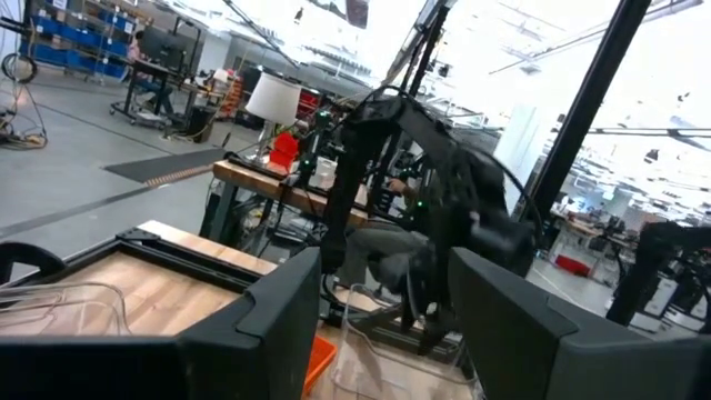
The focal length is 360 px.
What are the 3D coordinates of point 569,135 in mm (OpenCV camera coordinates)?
(388, -124, 654)

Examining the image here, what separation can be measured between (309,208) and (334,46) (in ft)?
13.29

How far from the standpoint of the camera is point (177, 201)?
349.8cm

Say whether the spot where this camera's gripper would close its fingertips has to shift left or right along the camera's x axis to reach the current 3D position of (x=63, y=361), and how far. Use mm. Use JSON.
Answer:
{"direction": "left", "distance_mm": 38}

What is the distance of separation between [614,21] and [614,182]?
15.128 ft

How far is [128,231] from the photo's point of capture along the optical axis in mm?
760

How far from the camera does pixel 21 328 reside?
46.1 cm

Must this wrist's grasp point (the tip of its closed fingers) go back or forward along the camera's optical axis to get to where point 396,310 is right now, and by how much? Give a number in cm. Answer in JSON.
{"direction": "forward", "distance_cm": 63.1}

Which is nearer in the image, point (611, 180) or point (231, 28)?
point (611, 180)

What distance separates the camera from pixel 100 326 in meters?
0.51

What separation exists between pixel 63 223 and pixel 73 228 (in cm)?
8.7

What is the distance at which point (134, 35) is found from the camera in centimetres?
518.5

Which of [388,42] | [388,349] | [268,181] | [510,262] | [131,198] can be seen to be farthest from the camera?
[388,42]

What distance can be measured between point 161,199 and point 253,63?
2813mm

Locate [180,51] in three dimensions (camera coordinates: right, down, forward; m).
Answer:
(-2.612, -2.224, 5.257)

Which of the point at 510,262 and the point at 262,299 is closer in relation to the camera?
the point at 262,299

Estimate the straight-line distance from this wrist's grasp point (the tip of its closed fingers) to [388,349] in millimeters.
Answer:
672

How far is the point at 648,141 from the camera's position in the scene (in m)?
4.10

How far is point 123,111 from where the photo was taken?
5.49 m

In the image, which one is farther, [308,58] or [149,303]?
[308,58]

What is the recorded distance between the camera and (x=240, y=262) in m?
0.84

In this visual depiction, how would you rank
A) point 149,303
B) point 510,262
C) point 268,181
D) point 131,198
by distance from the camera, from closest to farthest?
point 510,262 < point 149,303 < point 268,181 < point 131,198

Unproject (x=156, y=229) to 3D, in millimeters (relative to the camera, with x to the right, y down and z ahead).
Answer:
(-472, 63, 836)

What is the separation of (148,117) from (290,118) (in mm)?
4499

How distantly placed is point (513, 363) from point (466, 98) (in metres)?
5.34

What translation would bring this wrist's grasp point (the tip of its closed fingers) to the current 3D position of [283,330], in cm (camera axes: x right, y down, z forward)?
(-2.4, 0.4, -4.4)

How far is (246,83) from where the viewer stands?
17.530 feet
